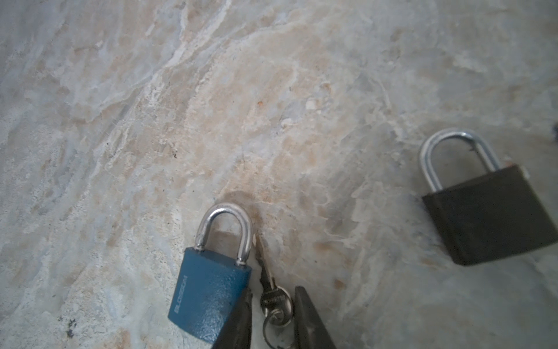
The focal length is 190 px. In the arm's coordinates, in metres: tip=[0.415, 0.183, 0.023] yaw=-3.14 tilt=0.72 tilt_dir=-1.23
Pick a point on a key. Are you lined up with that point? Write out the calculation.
Key: at (276, 299)
Going straight down, the gripper lands at: (269, 297)
Gap right in the picture ≈ 0.004 m
Gap up in the picture ≈ 0.000 m
Picture right, in the arm's axes = (cos(yaw), sin(yaw)) = (cos(-3.14), sin(-3.14)) = (-1.000, -0.002)
Picture up, in the arm's axes = (-sin(yaw), cos(yaw)) = (0.002, -1.000)
Move = gap right * picture right + gap up * picture up = 0.004 * (-1.000, -0.002) + 0.000 * (0.002, -1.000) = (-0.004, 0.000) m
Target = tip + move = (0.415, 0.183) + (-0.004, 0.000) = (0.411, 0.183) m
Length of the move = sqrt((-0.004)^2 + 0.000^2) = 0.004 m
Lined up (within 0.02 m)? 0.004 < 0.02, so yes
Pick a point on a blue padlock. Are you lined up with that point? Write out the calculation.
Blue padlock: at (208, 296)
Going straight down, the gripper lands at: (269, 297)
Gap right in the picture ≈ -0.027 m
Gap up in the picture ≈ 0.003 m
Picture right, in the arm's axes = (cos(yaw), sin(yaw)) = (cos(-3.14), sin(-3.14)) = (-1.000, -0.002)
Picture up, in the arm's axes = (-sin(yaw), cos(yaw)) = (0.002, -1.000)
Move = gap right * picture right + gap up * picture up = -0.027 * (-1.000, -0.002) + 0.003 * (0.002, -1.000) = (0.027, -0.003) m
Target = tip + move = (0.415, 0.183) + (0.027, -0.003) = (0.442, 0.180) m
Length of the move = sqrt(0.027^2 + (-0.003)^2) = 0.027 m
Lined up (within 0.02 m)? 0.027 >= 0.02, so no
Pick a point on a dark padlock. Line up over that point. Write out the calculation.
Dark padlock: at (489, 214)
Going straight down, the gripper lands at: (269, 297)
Gap right in the picture ≈ 0.090 m
Gap up in the picture ≈ 0.036 m
Picture right, in the arm's axes = (cos(yaw), sin(yaw)) = (cos(-3.14), sin(-3.14)) = (-1.000, -0.002)
Picture up, in the arm's axes = (-sin(yaw), cos(yaw)) = (0.002, -1.000)
Move = gap right * picture right + gap up * picture up = 0.090 * (-1.000, -0.002) + 0.036 * (0.002, -1.000) = (-0.090, -0.036) m
Target = tip + move = (0.415, 0.183) + (-0.090, -0.036) = (0.325, 0.147) m
Length of the move = sqrt((-0.090)^2 + (-0.036)^2) = 0.097 m
Lined up to begin with (within 0.02 m)? 0.097 >= 0.02, so no
